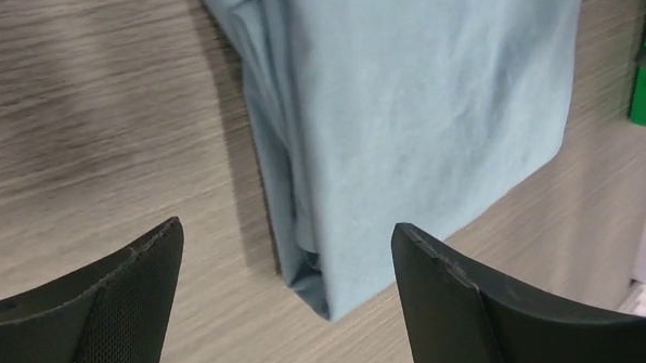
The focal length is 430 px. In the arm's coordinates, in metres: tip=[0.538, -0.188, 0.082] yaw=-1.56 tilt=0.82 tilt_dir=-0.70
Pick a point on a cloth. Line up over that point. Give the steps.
Cloth: at (403, 40)
Where the gripper would land: (218, 184)
Error right in the picture ~ 0.078 m
Error up in the picture ~ 0.063 m
Picture right, in the arm's axes = (cos(yaw), sin(yaw)) = (cos(-1.56), sin(-1.56)) = (0.011, -1.000)
Picture up, in the arm's axes = (-sin(yaw), cos(yaw)) = (1.000, 0.011)
Move = error right * picture right + error up * picture up = 0.078 * (0.011, -1.000) + 0.063 * (1.000, 0.011) = (0.064, -0.077) m
New position = tip + move = (0.538, -0.188) + (0.064, -0.077) = (0.602, -0.265) m
Distance to move = sqrt(0.064**2 + (-0.077)**2) = 0.100 m
Lined up to begin with (within 0.02 m)? 0.100 >= 0.02, so no
